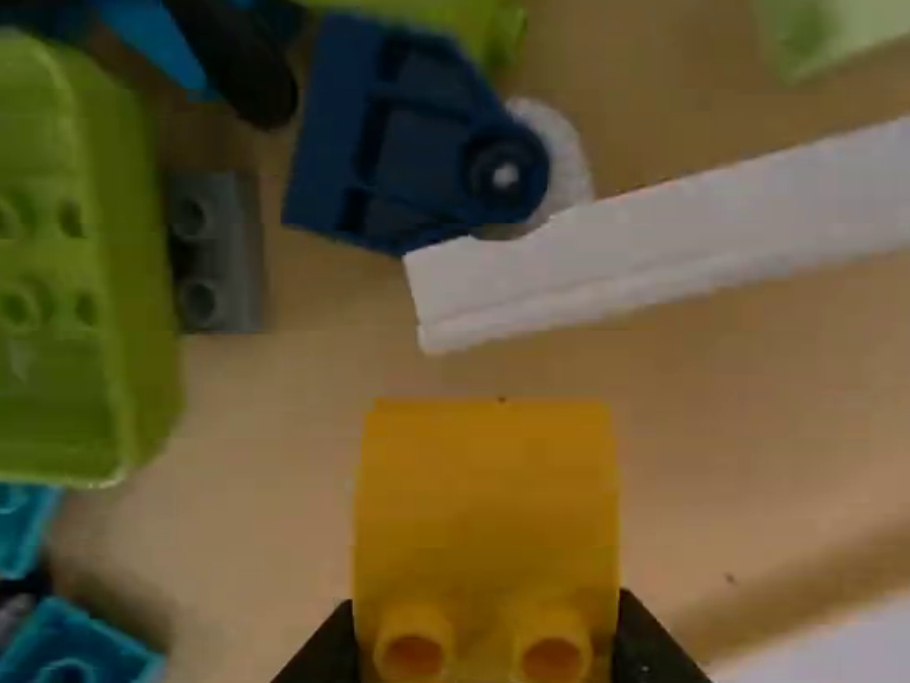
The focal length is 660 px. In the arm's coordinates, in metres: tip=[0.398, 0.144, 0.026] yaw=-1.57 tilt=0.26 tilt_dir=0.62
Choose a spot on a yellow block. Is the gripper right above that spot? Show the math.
Yellow block: at (486, 559)
Going straight down, the gripper lands at: (486, 628)
Error right in the image ~ 0.002 m
Error up in the image ~ 0.017 m
Image right, in the arm's axes = (cos(yaw), sin(yaw)) = (cos(-1.57), sin(-1.57)) = (0.001, -1.000)
Image up, in the arm's axes = (-sin(yaw), cos(yaw)) = (1.000, 0.001)
Move = error right * image right + error up * image up = 0.002 * (0.001, -1.000) + 0.017 * (1.000, 0.001) = (0.017, -0.002) m
Goal = tip + move = (0.398, 0.144) + (0.017, -0.002) = (0.415, 0.142) m
Distance to move = sqrt(0.017**2 + (-0.002)**2) = 0.017 m
Lined up (within 0.02 m)? 0.017 < 0.02, so yes
